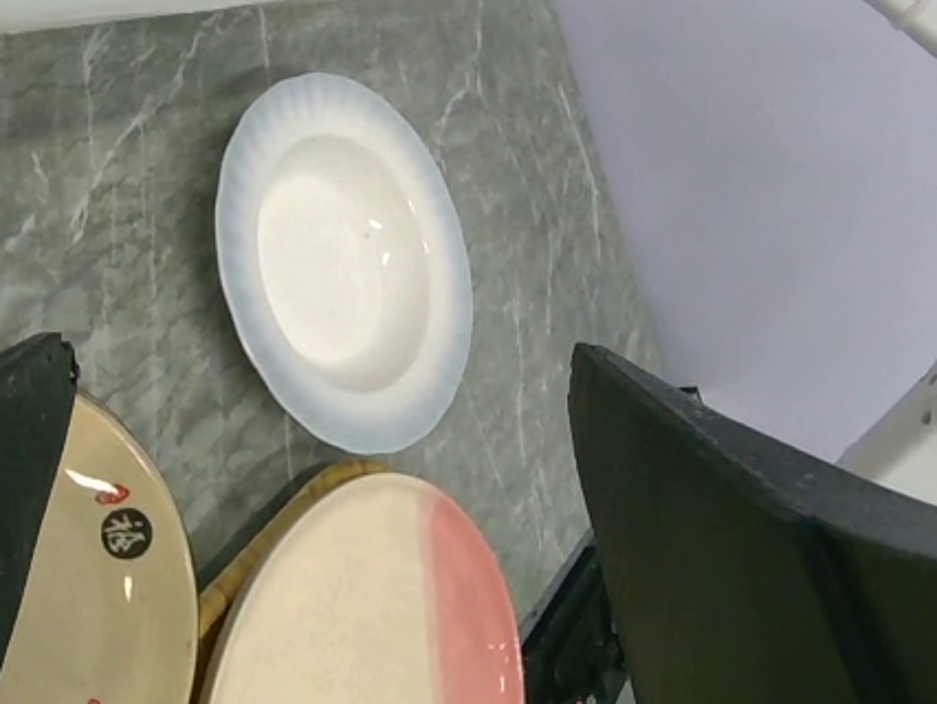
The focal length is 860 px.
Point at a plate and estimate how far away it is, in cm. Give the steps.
Location: (344, 260)
Edges: (283, 81), (404, 444)
Apparent span = sqrt((404 - 283)^2 + (444 - 81)^2) = 383 px
Actual span: about 17.8 cm
Distance = focal length * actual span / apparent span = 860 * 17.8 / 383 = 40.0 cm
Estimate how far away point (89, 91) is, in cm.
35.2
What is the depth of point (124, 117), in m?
0.36
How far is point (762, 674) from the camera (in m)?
0.08
